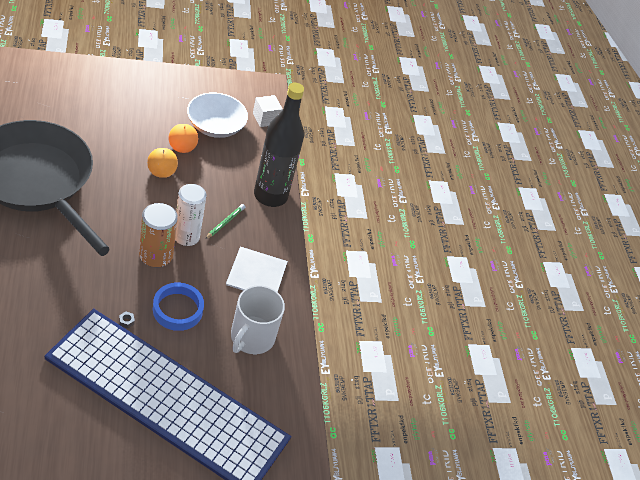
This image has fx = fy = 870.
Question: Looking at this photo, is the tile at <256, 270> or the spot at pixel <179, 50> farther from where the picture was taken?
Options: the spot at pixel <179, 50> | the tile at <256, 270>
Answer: the spot at pixel <179, 50>

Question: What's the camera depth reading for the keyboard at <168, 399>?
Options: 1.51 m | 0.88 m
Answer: 1.51 m

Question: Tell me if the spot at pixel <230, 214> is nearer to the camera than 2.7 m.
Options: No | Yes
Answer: Yes

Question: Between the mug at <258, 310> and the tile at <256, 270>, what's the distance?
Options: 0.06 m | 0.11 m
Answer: 0.11 m

